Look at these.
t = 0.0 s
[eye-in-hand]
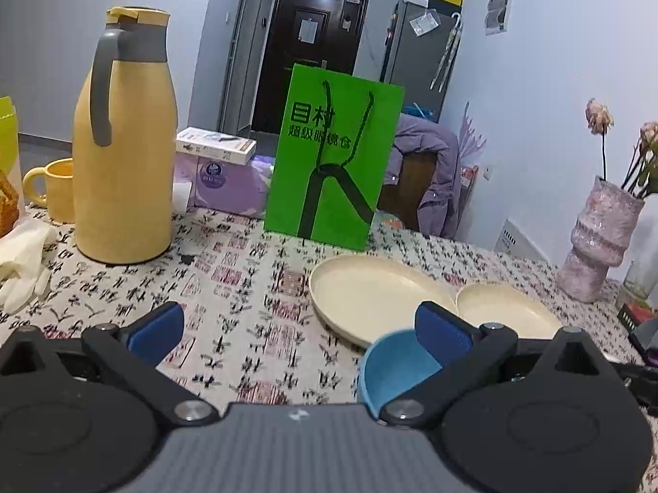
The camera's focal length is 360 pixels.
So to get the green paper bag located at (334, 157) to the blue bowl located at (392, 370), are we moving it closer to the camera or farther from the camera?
Closer.
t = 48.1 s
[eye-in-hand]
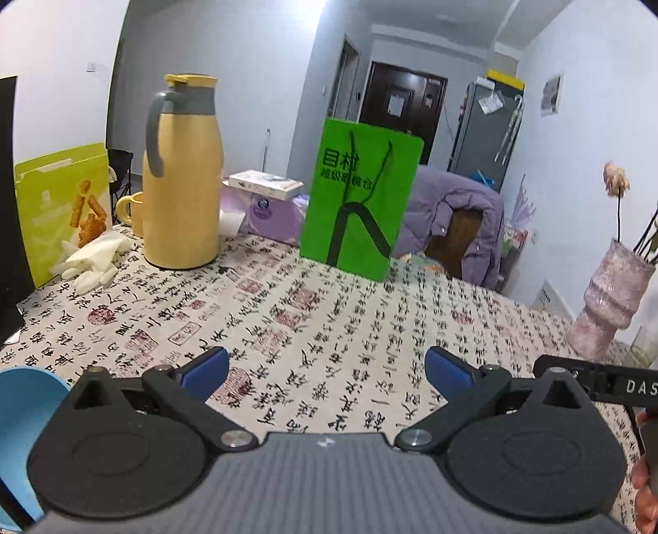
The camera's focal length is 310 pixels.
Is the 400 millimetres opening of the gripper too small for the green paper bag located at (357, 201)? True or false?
False.
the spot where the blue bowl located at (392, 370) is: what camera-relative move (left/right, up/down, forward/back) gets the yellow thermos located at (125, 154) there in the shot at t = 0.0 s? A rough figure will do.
276 millimetres to the right, 206 millimetres down and 70 millimetres back.
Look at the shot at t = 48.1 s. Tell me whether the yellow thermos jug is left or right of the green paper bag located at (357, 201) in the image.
Left.
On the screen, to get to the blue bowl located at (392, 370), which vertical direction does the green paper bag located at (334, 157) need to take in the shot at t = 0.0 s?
Down.
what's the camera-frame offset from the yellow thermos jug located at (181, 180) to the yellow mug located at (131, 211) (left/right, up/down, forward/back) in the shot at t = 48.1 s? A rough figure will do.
186 millimetres to the left, 9 millimetres down and 127 millimetres forward.
